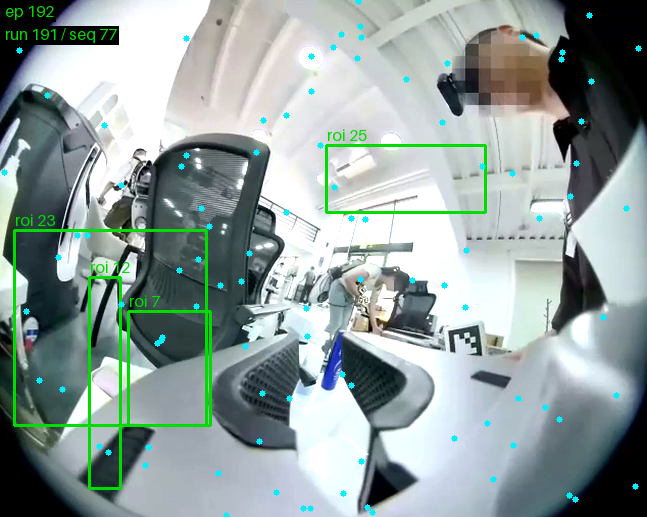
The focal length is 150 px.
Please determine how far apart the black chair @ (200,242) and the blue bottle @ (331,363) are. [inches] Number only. 17.9
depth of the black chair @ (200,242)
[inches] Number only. 11.6
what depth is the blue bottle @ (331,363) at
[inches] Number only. 14.9
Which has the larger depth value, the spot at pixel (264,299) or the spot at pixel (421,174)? spot at pixel (421,174)
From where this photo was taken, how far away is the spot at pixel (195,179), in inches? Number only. 10.4
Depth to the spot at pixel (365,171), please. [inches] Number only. 198.6
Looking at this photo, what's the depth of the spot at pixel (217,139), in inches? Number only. 9.0
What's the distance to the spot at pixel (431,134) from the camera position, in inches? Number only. 41.3
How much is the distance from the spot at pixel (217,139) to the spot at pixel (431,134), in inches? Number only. 69.0
